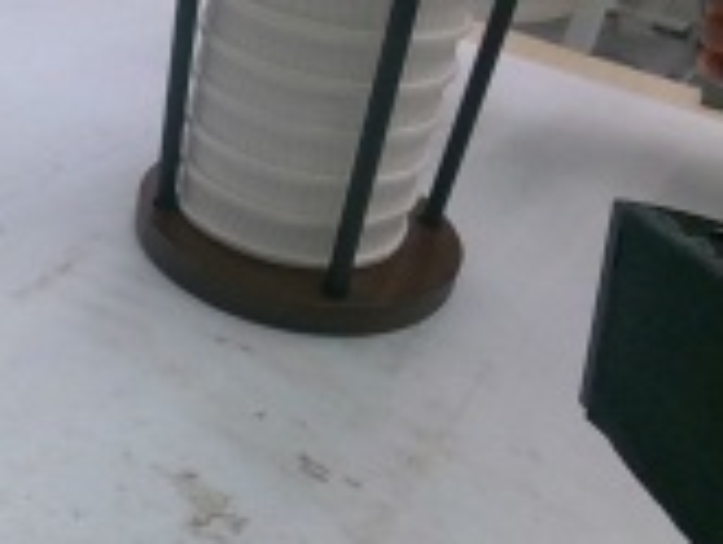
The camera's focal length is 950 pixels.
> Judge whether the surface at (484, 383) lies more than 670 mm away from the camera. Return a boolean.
False
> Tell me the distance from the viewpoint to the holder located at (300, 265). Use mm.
283
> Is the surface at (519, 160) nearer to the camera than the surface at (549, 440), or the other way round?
surface at (549, 440)
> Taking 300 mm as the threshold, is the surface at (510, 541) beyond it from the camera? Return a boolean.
False
